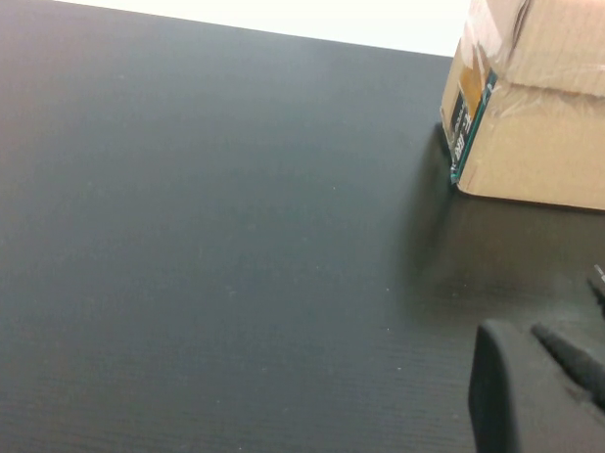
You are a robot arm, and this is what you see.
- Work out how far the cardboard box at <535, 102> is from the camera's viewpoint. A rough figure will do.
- 34 cm.
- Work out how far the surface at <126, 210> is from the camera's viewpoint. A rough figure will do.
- 33 cm.
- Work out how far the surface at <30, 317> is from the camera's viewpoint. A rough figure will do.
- 27 cm.
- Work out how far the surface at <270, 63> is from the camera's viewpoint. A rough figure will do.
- 50 cm.
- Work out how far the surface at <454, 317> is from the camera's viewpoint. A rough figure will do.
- 30 cm.
